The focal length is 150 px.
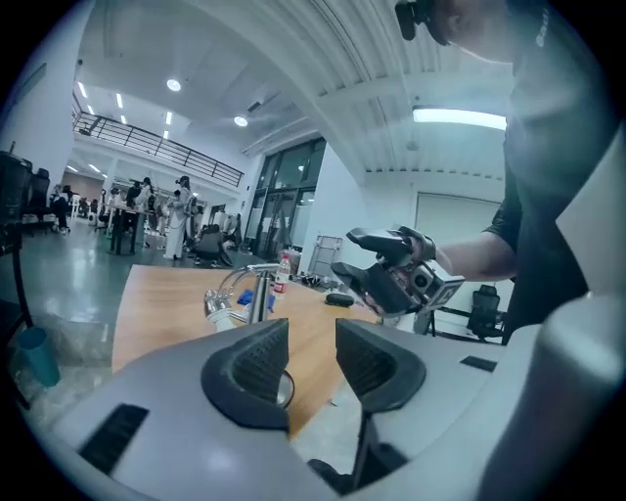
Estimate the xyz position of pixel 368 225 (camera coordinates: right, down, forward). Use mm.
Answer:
(1107, -491, 2923)

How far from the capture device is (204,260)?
2.489 meters

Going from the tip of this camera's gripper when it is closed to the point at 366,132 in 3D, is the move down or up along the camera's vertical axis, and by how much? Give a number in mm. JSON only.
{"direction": "up", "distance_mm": 1766}

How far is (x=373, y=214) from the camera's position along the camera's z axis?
2883 mm

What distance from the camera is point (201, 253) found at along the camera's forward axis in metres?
2.325

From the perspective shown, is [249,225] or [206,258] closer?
[206,258]

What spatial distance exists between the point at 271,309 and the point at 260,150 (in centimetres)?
712.5

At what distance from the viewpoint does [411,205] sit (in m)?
2.483

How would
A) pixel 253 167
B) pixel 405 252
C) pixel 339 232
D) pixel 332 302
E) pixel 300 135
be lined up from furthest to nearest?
pixel 253 167
pixel 300 135
pixel 339 232
pixel 332 302
pixel 405 252

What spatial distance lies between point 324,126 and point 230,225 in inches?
213.28

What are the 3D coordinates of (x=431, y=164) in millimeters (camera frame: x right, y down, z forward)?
(2065, -1490, 1986)

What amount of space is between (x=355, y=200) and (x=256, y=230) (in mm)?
3961

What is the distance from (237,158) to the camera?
215.48 inches

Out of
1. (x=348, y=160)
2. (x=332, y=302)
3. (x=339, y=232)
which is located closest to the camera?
(x=332, y=302)

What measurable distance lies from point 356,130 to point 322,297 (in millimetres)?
2292

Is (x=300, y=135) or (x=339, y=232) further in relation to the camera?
(x=300, y=135)

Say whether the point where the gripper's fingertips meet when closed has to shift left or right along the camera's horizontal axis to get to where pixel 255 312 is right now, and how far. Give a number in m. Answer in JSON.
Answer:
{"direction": "left", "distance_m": 0.098}

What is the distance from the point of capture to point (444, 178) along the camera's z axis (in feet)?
6.876

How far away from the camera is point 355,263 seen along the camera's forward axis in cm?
299.2

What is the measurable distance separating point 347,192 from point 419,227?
5.586ft

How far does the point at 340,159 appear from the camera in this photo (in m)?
2.288

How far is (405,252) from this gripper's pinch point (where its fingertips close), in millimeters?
146

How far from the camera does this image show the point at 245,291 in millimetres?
674

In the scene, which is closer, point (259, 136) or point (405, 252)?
point (405, 252)

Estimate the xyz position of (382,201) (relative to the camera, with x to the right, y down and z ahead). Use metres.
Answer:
(1.399, -0.988, 2.787)

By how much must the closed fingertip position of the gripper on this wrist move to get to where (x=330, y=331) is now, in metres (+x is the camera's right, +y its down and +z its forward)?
(0.051, 0.259, 0.409)

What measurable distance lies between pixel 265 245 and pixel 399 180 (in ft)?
14.650
